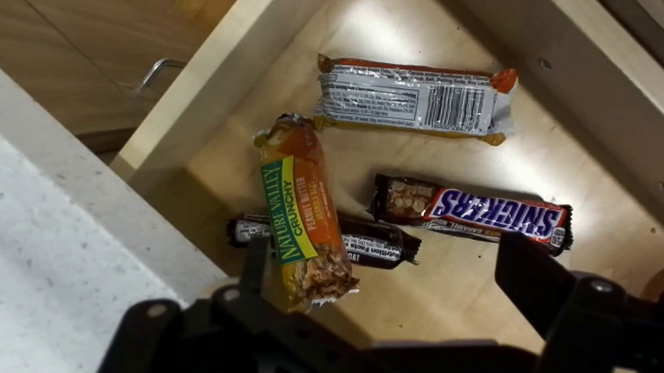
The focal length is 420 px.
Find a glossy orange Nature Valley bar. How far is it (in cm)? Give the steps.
Location: (436, 101)
Opposite edges: (322, 93), (509, 107)
Apparent span = √((509 − 322)² + (107 − 93)²) = 188 px
Real span ≈ 11.4 cm
Depth = focal length × real span ÷ apparent span = 420 × 11.4 ÷ 188 = 25.5 cm
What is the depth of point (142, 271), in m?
0.160
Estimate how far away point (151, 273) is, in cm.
16.1
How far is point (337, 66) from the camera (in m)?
0.266
